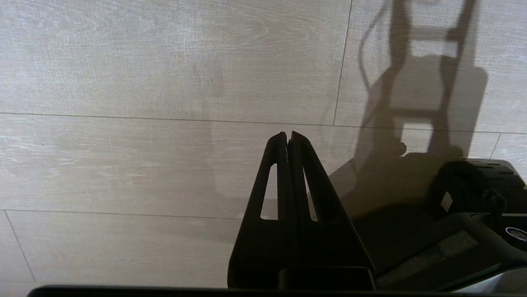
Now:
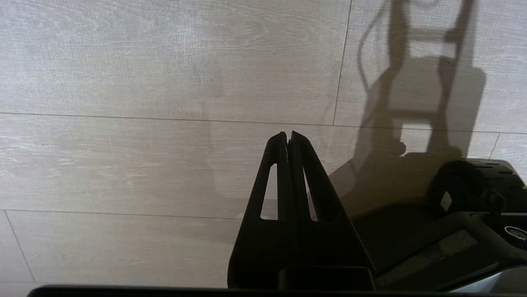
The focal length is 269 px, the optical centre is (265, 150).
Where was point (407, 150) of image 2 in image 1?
[408, 150]
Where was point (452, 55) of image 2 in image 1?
[453, 55]
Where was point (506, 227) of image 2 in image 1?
[507, 228]
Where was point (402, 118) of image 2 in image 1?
[403, 118]
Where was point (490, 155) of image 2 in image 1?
[491, 155]
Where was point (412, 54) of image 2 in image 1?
[413, 54]
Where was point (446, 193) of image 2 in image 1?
[447, 193]
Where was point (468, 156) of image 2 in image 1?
[469, 156]
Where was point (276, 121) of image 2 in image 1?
[276, 121]
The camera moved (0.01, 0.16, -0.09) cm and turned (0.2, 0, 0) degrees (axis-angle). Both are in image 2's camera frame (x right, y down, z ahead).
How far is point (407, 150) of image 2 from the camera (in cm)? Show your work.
Match in image 1: (408, 150)
Lens distortion: small
With the camera's turn undone = (408, 150) rotated by (-0.2, 0, 0) degrees = (408, 151)
Disparity in x = 408 - 407 = 1 px, too small to triangulate
Depth by eye: about 46.1 cm
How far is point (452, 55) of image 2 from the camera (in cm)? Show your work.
Match in image 1: (453, 55)
Lens distortion: small
With the camera's turn undone = (453, 55) rotated by (-0.2, 0, 0) degrees = (453, 56)
Disparity in x = 453 - 452 = 1 px, too small to triangulate
Depth by eye: about 39.8 cm
